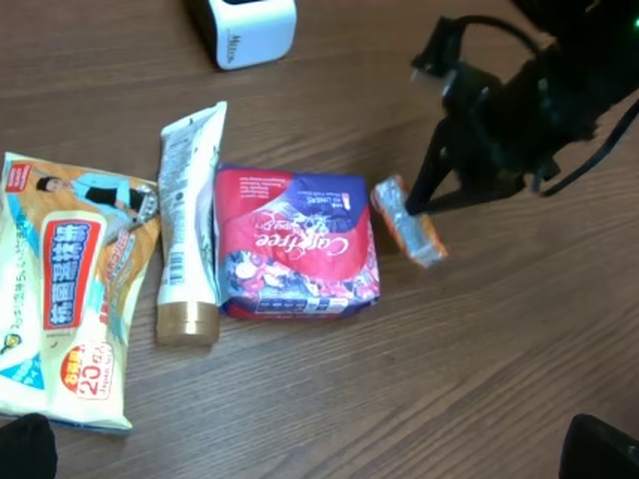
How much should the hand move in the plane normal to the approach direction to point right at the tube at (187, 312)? The sideways and vertical offset from the gripper's axis to the tube at (187, 312) is 3.3 inches to the left and 4.5 inches down.
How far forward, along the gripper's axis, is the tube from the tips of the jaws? Moving straight along its axis, the tool tip reaches the level of the tube after 9.3 inches.
